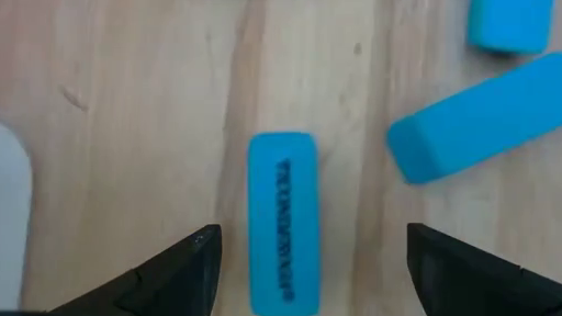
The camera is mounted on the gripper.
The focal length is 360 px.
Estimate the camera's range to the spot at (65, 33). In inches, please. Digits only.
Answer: 4.9
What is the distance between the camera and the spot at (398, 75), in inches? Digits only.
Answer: 4.7
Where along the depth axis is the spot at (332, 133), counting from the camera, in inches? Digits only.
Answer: 4.7
